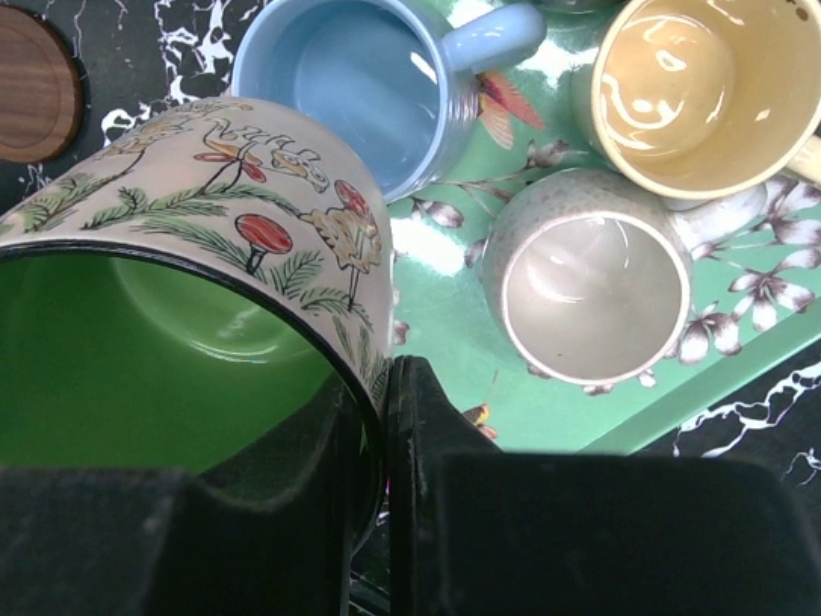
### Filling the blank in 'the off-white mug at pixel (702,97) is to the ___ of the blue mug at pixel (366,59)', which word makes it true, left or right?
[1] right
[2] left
[1] right

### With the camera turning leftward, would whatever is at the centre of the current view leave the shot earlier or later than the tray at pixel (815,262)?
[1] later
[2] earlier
[1] later

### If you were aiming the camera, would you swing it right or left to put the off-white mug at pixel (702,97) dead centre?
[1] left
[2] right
[2] right

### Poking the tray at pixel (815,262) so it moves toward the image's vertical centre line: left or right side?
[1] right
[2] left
[1] right

